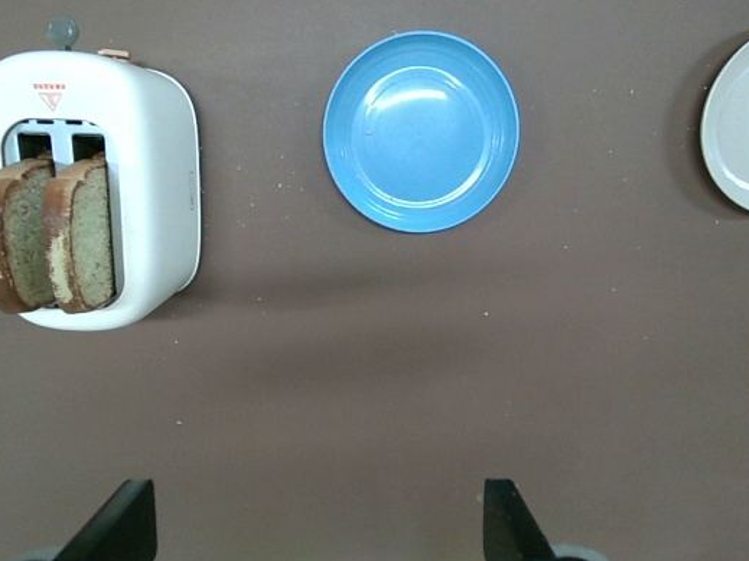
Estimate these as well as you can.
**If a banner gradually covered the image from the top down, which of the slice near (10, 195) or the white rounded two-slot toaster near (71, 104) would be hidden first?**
The white rounded two-slot toaster.

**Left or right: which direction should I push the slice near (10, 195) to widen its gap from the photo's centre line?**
Left.

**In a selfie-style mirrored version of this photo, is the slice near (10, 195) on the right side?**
Yes.

